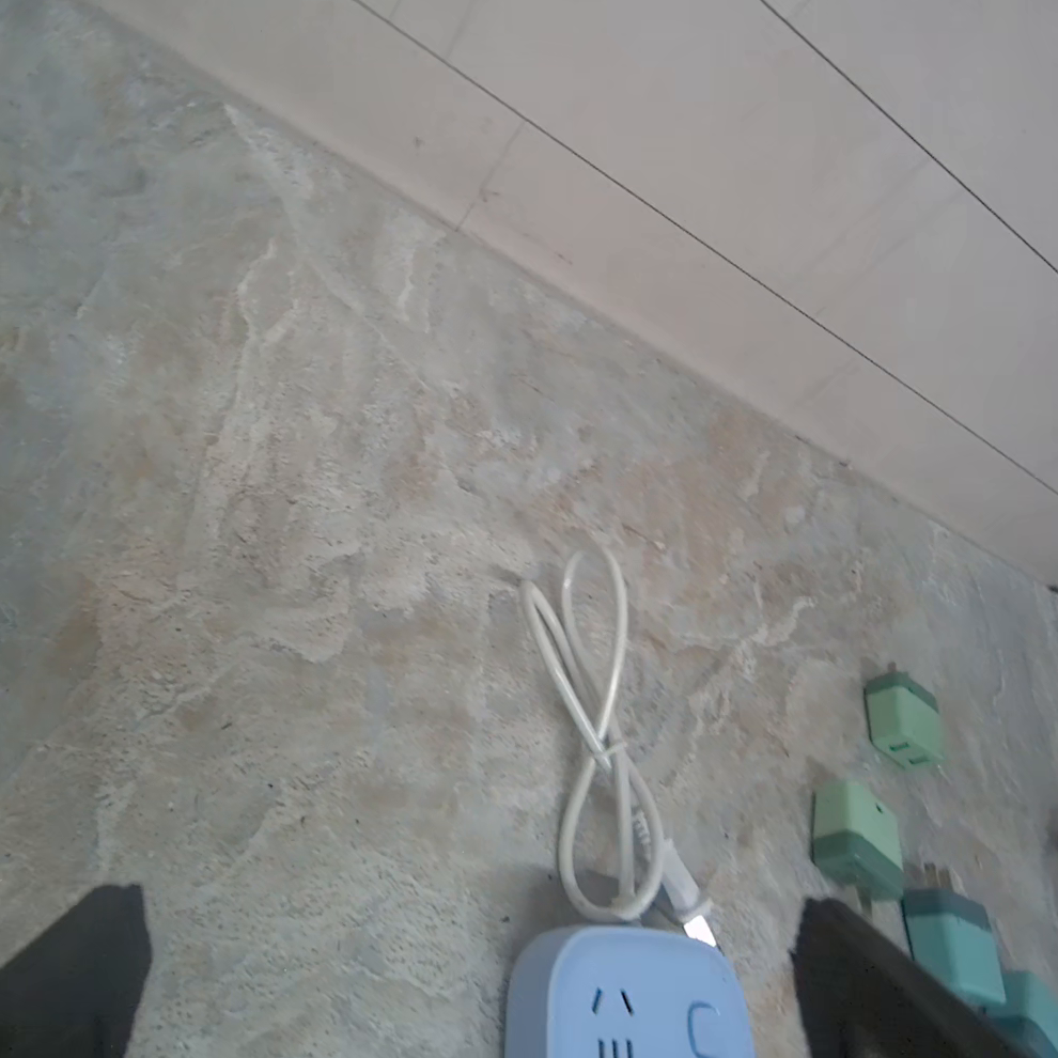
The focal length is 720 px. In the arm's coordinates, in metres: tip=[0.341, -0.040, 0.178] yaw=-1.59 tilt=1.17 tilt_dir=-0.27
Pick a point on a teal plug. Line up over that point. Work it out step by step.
Teal plug: at (949, 930)
Spot straight below the gripper: (167, 1018)
Gap right in the picture ≈ 0.387 m
Gap up in the picture ≈ 0.042 m
Picture right, in the arm's axes = (cos(yaw), sin(yaw)) = (cos(-1.59), sin(-1.59)) = (-0.019, -1.000)
Picture up, in the arm's axes = (-sin(yaw), cos(yaw)) = (1.000, -0.019)
Move = gap right × picture right + gap up × picture up = 0.387 × (-0.019, -1.000) + 0.042 × (1.000, -0.019) = (0.035, -0.388) m
New position = tip + move = (0.341, -0.040) + (0.035, -0.388) = (0.376, -0.428) m
Length of the move = √(0.035² + (-0.388)²) = 0.390 m
Lined up before the move (within 0.02 m)? 0.390 ≥ 0.02, so no
